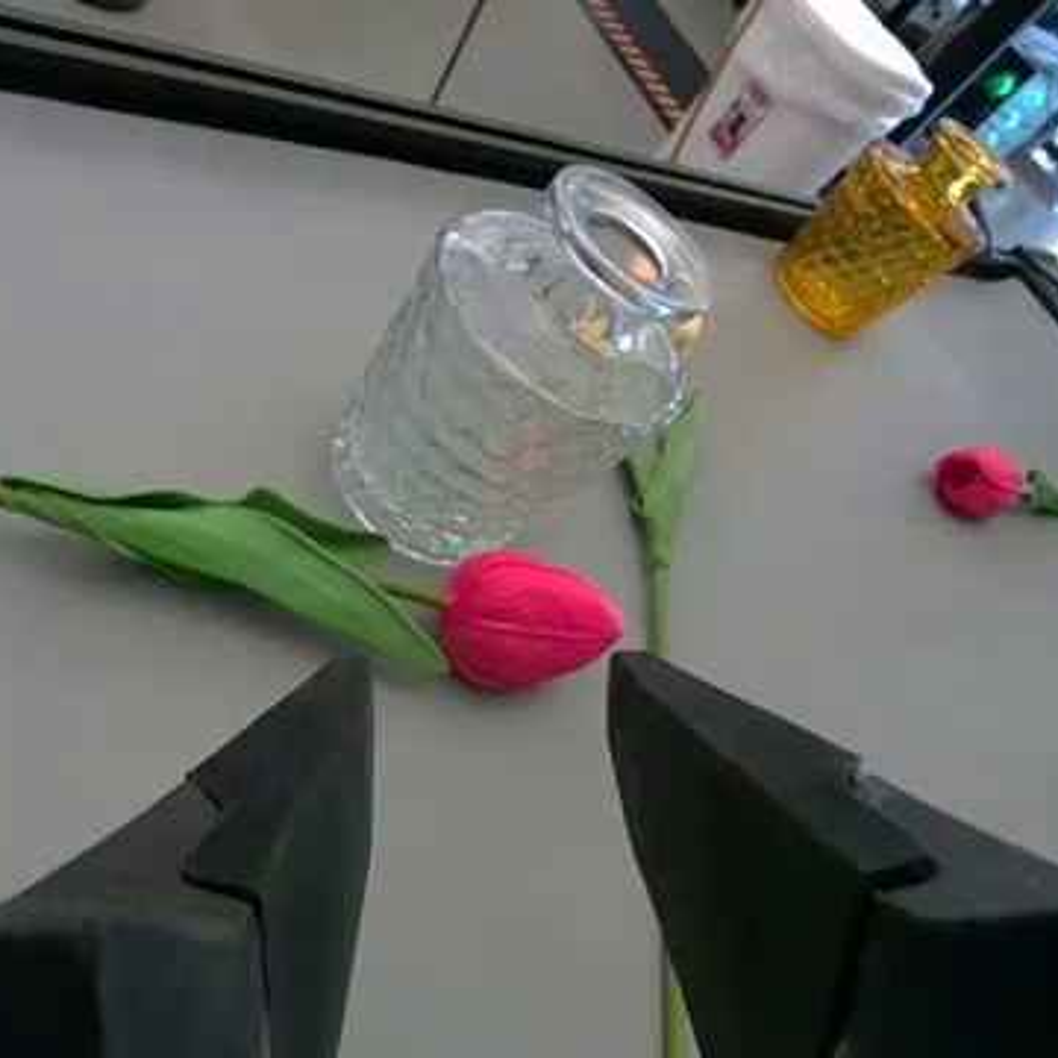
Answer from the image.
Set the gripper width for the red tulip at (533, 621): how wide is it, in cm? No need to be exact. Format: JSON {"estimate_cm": 5}
